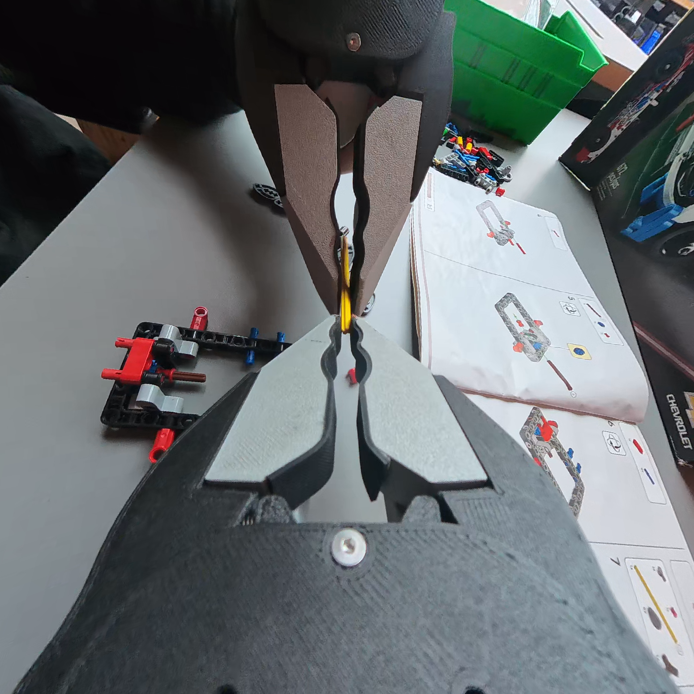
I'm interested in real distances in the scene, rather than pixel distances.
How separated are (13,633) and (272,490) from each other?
0.14m

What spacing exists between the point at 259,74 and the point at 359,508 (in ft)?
0.67

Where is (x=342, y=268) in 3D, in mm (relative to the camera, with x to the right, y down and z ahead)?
(-2, -41, 153)

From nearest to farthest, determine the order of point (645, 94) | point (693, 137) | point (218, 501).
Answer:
point (218, 501), point (693, 137), point (645, 94)

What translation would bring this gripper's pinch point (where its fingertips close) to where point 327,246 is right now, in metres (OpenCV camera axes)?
(-0.009, -0.034, -0.014)

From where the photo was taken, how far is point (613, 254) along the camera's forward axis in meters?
0.35

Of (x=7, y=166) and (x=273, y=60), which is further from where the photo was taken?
(x=7, y=166)

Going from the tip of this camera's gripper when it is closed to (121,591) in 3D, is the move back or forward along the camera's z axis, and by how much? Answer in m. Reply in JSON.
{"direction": "back", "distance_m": 0.105}

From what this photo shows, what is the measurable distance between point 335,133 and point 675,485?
332 millimetres

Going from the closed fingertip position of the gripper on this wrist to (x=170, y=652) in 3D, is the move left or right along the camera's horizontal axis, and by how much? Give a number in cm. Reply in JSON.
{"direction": "left", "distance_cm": 2.3}

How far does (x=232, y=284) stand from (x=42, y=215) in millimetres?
143

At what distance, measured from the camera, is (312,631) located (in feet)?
0.13

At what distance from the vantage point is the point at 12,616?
10.8cm

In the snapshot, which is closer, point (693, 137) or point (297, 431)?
point (297, 431)

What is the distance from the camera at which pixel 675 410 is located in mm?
241

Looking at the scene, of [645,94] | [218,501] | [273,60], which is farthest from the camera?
[645,94]

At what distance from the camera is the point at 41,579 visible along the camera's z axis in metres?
0.12

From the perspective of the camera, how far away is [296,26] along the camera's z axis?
0.11 metres

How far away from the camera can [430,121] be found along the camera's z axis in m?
0.13

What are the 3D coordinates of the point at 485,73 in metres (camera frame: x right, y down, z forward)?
(0.175, -0.345, 0.368)

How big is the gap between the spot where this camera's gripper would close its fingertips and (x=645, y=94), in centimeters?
50.0

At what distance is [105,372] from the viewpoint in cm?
13.1

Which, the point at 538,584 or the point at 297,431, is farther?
the point at 297,431

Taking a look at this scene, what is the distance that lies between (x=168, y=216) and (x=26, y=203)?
3.66 inches

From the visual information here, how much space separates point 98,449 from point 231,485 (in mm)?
120

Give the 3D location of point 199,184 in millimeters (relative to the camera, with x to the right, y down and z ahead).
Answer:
(-117, -129, 231)

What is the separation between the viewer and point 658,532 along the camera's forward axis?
7.54 inches
